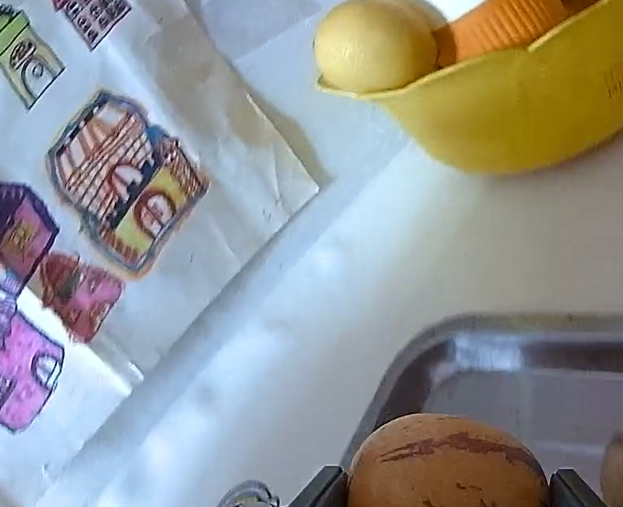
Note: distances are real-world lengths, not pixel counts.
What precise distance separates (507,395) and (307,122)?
254mm

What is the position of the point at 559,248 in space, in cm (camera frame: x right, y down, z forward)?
(12.2, -0.4, 28.5)

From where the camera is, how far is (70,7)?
0.334m

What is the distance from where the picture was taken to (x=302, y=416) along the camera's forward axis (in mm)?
324

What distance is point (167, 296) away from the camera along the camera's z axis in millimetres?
398

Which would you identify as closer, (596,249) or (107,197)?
(596,249)

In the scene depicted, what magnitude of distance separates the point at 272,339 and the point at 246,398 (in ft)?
0.141

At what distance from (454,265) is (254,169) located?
6.23 inches

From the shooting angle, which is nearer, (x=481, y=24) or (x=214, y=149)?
(x=481, y=24)

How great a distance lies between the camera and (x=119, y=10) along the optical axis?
34.7 centimetres

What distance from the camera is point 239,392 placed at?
377 millimetres

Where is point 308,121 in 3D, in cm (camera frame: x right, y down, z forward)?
(-0.4, -9.3, 42.7)

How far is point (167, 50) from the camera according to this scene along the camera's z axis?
0.367m

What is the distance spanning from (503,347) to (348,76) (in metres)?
0.153

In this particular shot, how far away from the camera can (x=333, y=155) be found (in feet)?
1.441

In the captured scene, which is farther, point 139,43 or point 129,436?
point 129,436

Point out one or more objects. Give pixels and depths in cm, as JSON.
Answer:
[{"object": "striped melon", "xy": [449, 506], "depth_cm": 11.4}]

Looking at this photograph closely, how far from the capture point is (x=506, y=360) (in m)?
0.252
